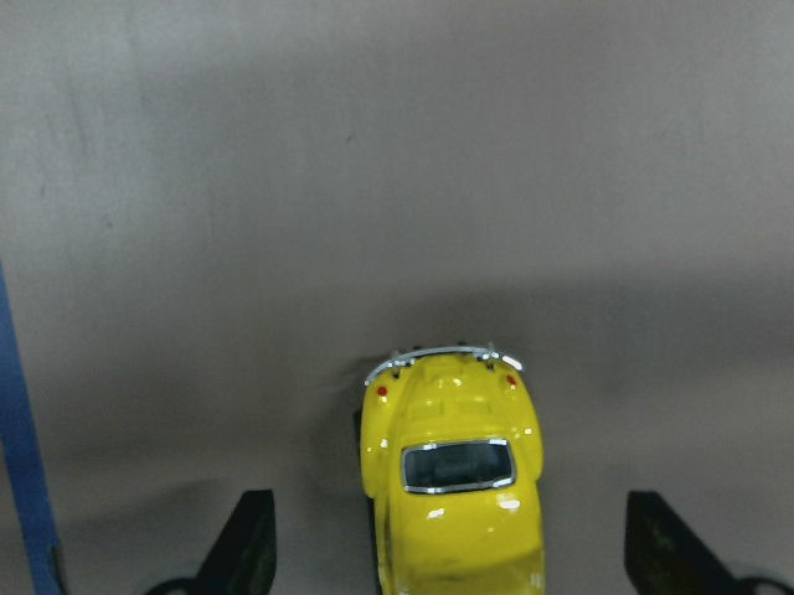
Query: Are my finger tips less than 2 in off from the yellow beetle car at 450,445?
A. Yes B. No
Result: A
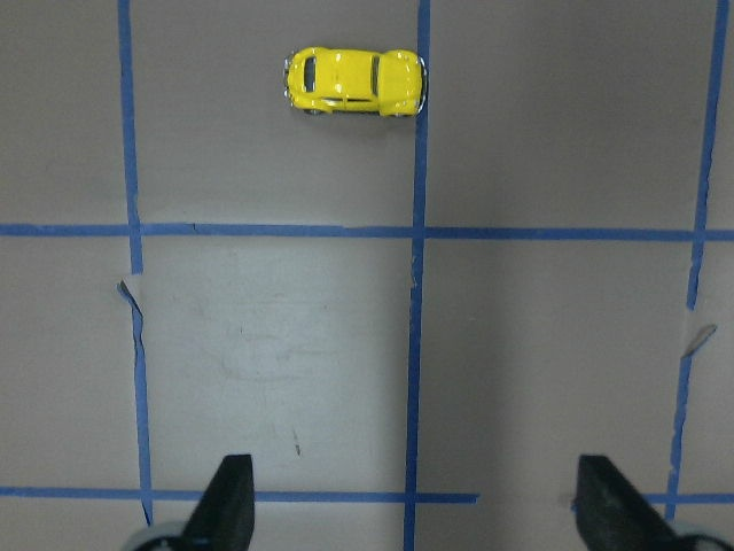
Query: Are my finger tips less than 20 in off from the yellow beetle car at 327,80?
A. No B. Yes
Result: B
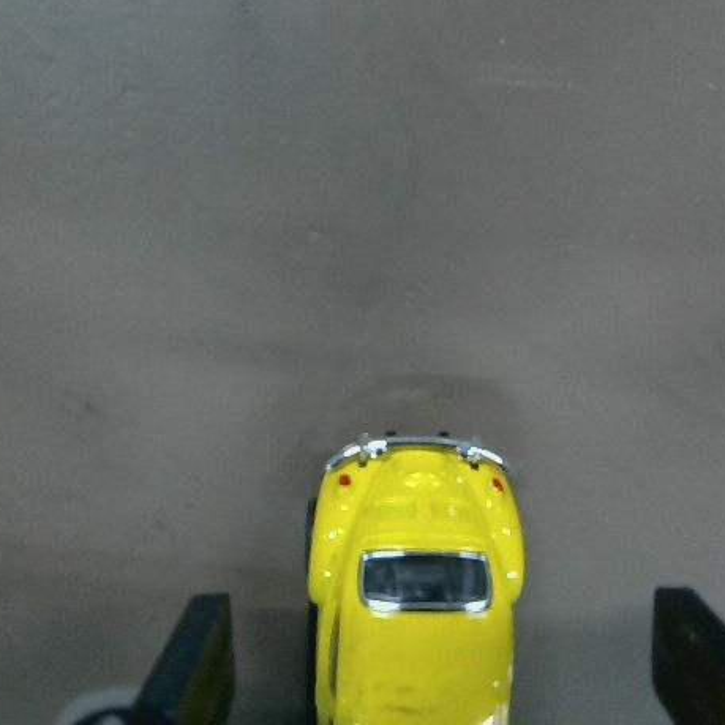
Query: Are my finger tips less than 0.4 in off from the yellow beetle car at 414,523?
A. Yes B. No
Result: B
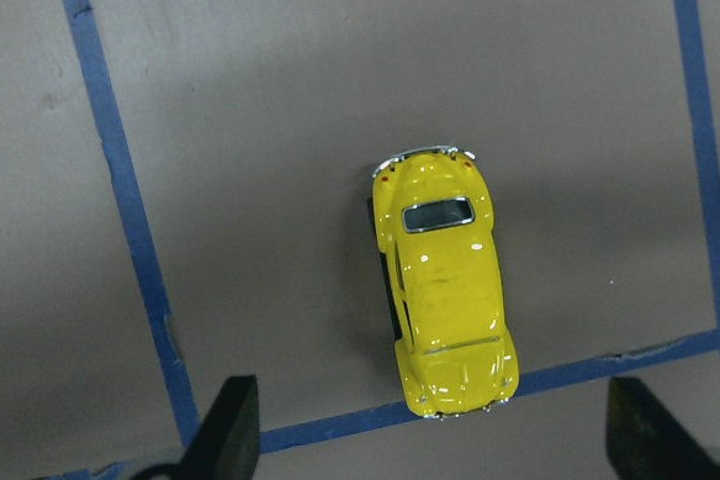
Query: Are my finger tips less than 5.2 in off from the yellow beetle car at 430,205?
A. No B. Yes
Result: B
